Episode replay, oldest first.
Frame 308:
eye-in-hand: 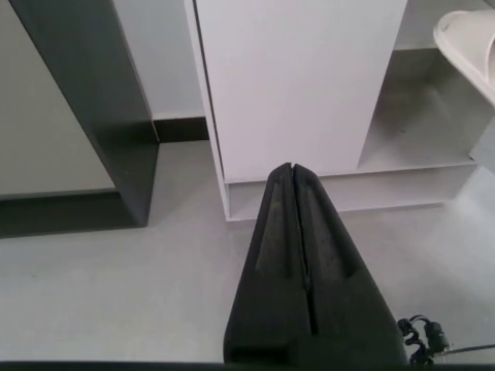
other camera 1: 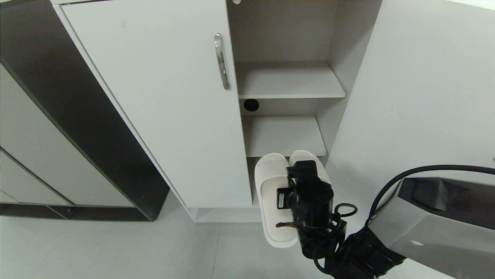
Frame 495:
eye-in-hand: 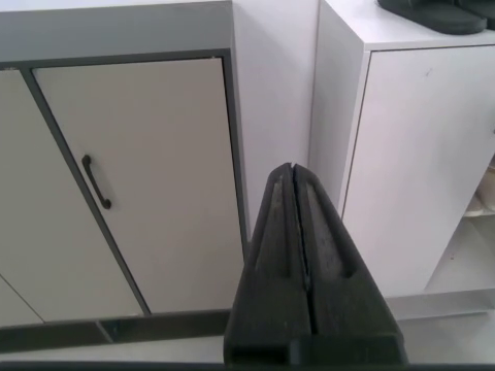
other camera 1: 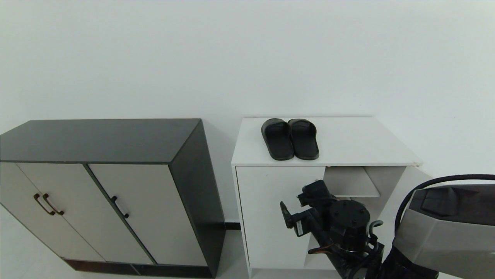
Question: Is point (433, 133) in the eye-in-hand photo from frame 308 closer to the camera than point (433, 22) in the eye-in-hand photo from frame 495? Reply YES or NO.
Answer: NO

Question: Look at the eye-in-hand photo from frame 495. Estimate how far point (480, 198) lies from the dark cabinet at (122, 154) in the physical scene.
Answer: about 775 millimeters

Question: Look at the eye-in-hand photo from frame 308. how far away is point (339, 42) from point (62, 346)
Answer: about 660 millimeters

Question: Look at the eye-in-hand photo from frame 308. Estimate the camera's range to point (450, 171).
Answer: about 684 millimeters

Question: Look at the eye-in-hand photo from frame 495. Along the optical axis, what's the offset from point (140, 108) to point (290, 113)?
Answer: about 327 millimeters

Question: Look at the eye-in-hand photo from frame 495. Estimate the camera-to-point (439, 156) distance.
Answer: about 538 millimeters

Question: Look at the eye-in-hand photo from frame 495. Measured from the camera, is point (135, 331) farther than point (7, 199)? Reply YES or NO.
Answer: YES

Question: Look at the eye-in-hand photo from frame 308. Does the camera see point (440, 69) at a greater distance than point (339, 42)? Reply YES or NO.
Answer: YES

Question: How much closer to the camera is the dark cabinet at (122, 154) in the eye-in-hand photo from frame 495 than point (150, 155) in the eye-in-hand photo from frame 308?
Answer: 313 millimeters

